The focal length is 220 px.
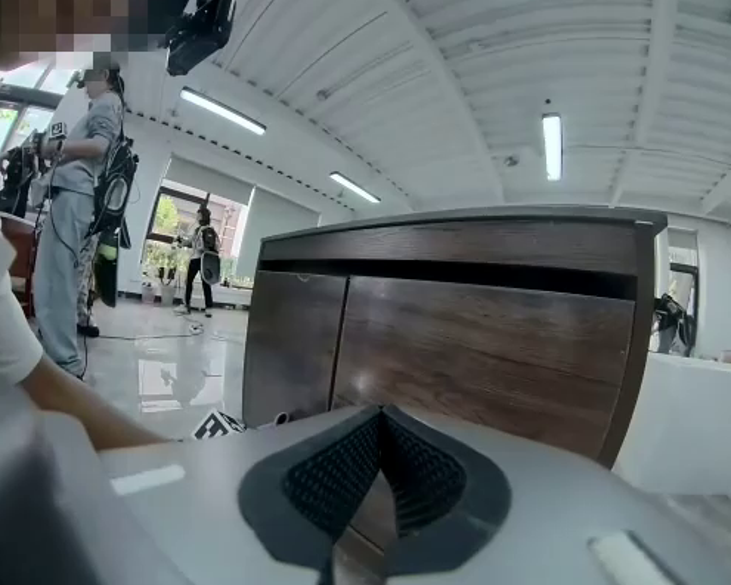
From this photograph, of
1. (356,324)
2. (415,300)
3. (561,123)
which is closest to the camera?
(415,300)

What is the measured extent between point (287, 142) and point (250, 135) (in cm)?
64.3

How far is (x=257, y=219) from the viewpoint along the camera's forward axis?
4.399 metres

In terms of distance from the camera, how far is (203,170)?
11.273ft

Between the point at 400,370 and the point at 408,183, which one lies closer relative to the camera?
the point at 400,370

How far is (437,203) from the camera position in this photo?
435.7cm

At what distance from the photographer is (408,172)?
11.750 feet

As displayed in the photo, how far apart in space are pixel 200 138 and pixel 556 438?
5.184 metres

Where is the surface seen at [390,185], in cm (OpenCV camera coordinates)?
(46.1, -206.1, 403.4)

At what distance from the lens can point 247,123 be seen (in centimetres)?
227.8

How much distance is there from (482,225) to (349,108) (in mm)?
3094

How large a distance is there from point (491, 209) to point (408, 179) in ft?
13.688

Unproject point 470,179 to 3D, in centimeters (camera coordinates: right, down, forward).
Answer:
(176.6, -194.9, 334.1)

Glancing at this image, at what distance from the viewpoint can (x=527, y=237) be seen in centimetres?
19.5

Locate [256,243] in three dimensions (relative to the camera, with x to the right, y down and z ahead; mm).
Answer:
(-2319, -1042, 4469)

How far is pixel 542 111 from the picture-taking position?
1.573 metres

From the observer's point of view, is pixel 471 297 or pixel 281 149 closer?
pixel 471 297

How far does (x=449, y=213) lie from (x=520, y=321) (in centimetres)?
15.3

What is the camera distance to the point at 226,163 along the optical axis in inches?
141.09

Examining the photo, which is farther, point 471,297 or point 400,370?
point 400,370

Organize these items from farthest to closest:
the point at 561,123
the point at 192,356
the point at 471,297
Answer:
the point at 561,123
the point at 192,356
the point at 471,297

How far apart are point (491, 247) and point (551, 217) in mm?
72

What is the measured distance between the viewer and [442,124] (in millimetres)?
2314
